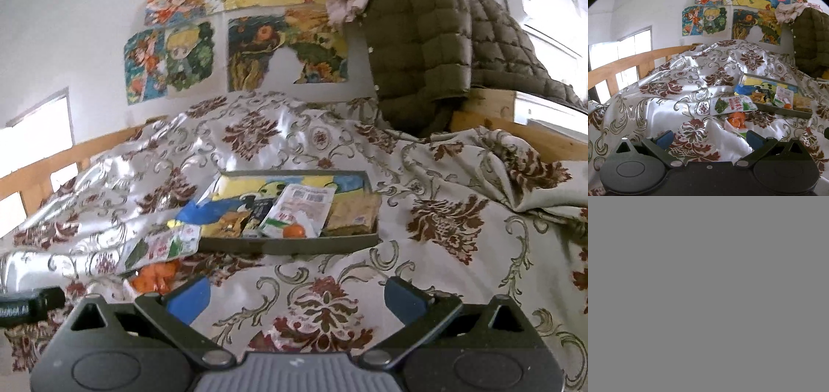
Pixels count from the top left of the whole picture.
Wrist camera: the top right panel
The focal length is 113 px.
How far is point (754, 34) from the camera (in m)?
0.95
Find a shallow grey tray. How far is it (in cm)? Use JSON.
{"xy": [784, 111], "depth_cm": 37.3}
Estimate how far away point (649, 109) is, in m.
0.24
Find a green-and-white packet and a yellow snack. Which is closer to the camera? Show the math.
Green-and-white packet: pixel (731, 104), depth ≈ 38.3 cm
Yellow snack: pixel (758, 96), depth ≈ 46.6 cm
Compare the depths: 38.3 < 46.6
Closer: green-and-white packet
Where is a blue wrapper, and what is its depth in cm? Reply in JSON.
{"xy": [744, 89], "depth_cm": 54.0}
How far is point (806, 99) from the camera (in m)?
0.37
